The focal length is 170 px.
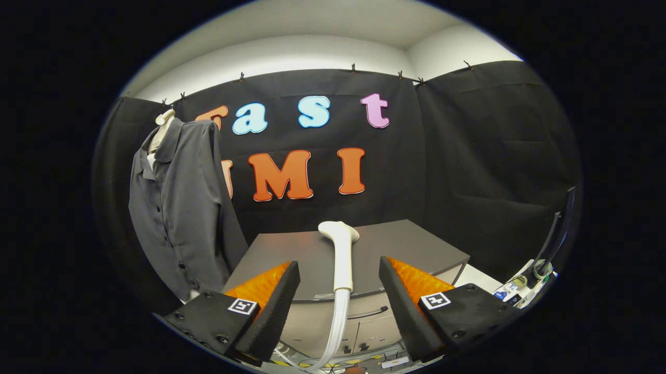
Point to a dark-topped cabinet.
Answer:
[416, 244]

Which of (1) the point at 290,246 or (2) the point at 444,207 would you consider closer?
(1) the point at 290,246

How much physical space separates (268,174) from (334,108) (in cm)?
67.5

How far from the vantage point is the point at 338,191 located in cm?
113.2

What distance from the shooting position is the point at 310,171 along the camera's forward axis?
3.528 feet

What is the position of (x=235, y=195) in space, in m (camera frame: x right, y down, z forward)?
(-0.703, 0.046, 1.005)

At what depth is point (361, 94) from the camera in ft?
3.44

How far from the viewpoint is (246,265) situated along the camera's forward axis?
0.35 metres

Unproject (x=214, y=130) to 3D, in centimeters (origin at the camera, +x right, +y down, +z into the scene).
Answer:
(-33.9, -18.8, 33.5)

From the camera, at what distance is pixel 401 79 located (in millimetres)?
1096

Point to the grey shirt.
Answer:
[179, 207]

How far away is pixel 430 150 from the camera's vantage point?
1141 millimetres

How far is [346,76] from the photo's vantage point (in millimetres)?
1001

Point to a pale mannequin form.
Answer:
(165, 119)

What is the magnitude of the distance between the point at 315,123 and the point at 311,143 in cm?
15.4

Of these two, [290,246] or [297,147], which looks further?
[297,147]

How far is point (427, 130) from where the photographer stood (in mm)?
1131

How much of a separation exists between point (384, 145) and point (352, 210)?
57.7cm

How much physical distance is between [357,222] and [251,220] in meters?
0.77
